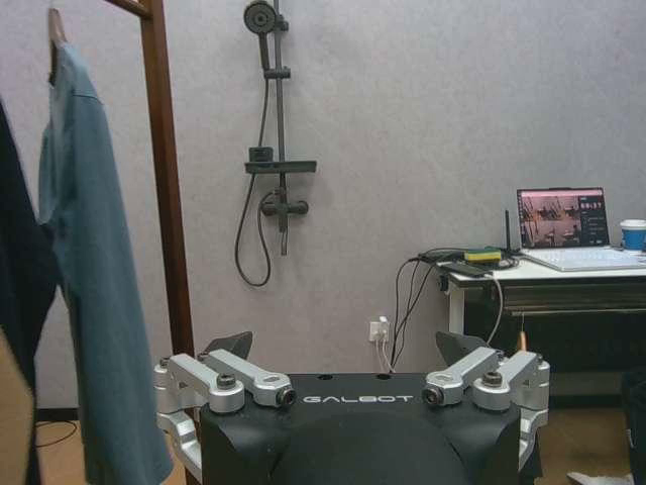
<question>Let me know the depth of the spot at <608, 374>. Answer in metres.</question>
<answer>1.752</answer>
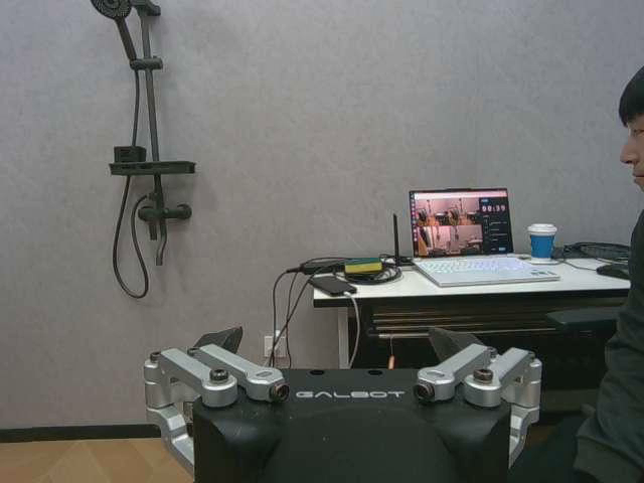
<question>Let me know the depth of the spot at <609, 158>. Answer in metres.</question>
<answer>1.481</answer>
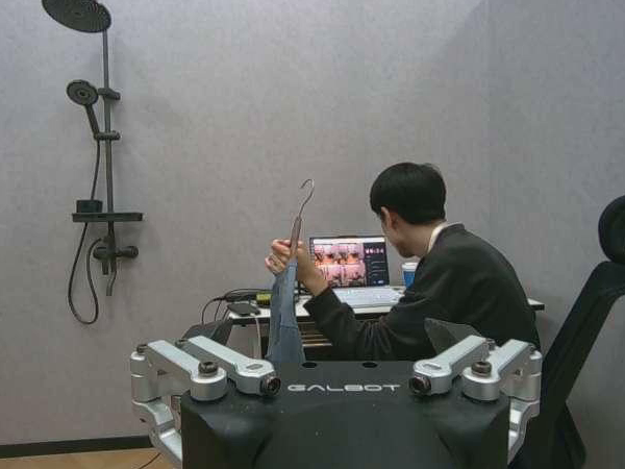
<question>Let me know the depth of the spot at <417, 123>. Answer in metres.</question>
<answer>1.994</answer>
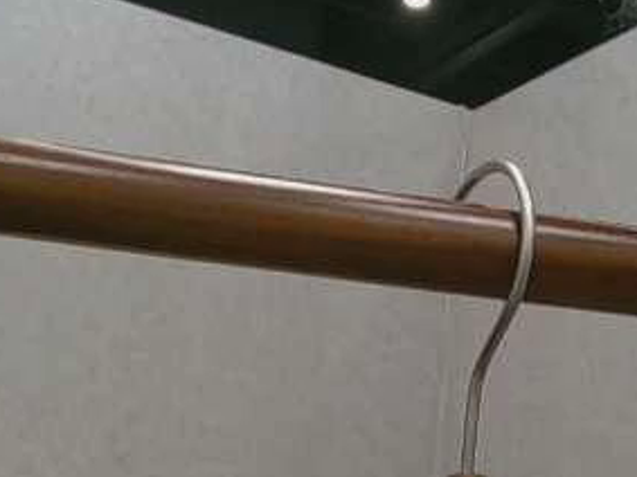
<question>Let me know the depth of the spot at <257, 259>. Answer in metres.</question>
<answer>0.215</answer>
